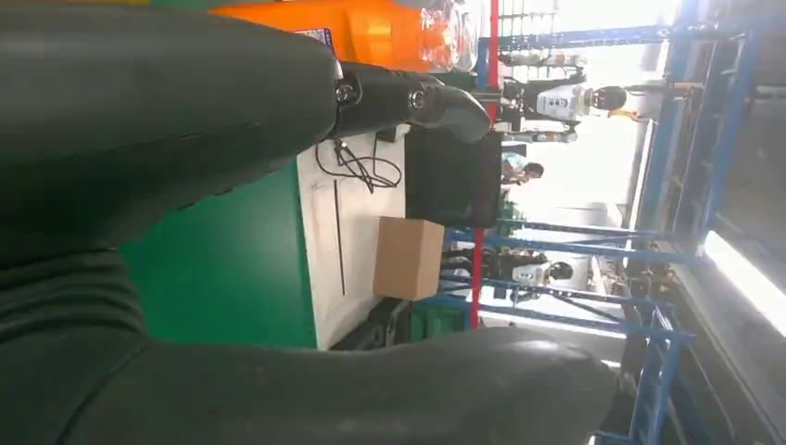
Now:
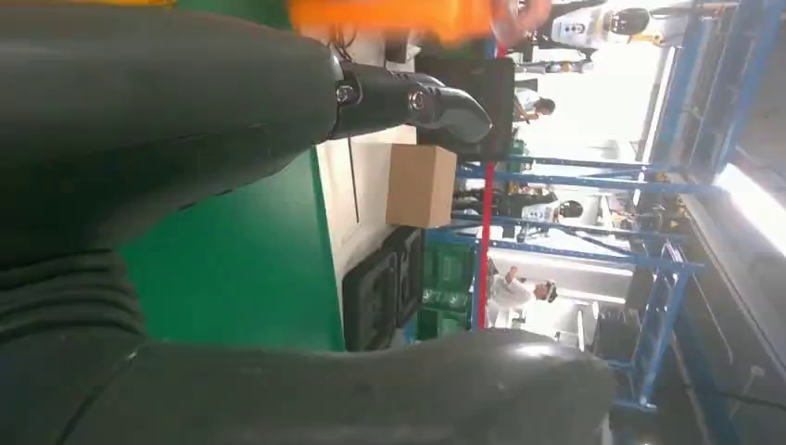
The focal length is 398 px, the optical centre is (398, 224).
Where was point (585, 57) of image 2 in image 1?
[569, 128]
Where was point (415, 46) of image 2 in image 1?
[405, 126]
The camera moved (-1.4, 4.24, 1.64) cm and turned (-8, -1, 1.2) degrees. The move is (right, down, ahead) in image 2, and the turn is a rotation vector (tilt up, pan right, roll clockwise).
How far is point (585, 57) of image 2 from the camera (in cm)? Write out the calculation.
Match in image 1: (569, 128)
Lens distortion: small
With the camera's turn undone = (569, 128) rotated by (8, 1, -1.2) degrees = (583, 62)
Shift in y = 62 − 57 = 5 px, too small to triangulate
Estimated depth ≈ 296.5 cm
